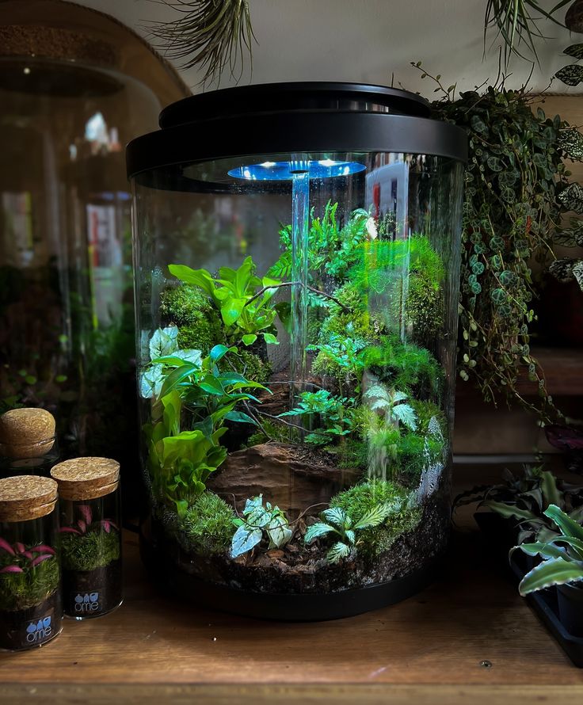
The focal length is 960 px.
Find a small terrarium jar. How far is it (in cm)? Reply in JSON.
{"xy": [90, 535], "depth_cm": 76.0}
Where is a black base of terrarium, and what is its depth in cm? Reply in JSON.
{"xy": [282, 601], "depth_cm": 73.6}
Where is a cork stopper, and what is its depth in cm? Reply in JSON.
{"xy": [86, 478], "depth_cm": 75.0}
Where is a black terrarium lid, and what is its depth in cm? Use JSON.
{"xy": [290, 127], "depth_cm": 68.7}
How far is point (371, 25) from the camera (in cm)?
94.3
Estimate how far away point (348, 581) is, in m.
0.741
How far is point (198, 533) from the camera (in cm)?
75.4
